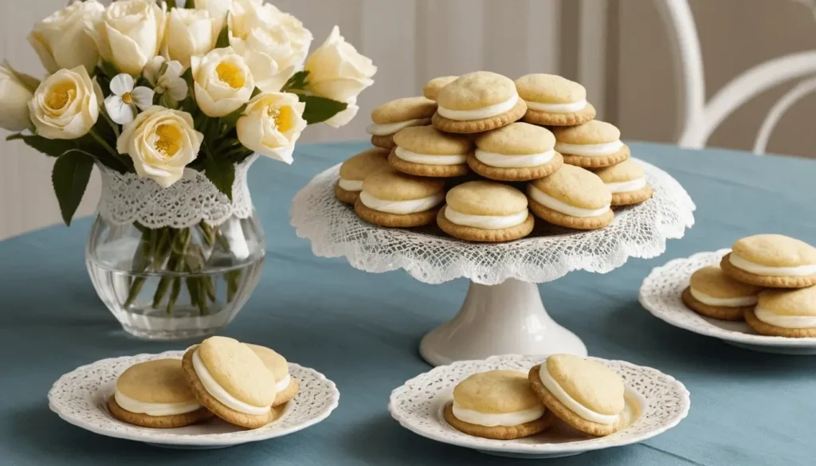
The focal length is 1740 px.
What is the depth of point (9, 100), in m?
1.10
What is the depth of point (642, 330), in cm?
119.8
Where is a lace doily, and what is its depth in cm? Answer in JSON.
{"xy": [493, 259], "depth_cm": 105.0}
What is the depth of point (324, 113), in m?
1.15
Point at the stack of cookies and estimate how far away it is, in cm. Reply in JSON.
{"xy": [491, 159], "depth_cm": 108.0}
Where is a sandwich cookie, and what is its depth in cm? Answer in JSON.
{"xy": [497, 406], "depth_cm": 98.0}
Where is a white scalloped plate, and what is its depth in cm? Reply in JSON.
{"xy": [559, 438], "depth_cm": 99.2}
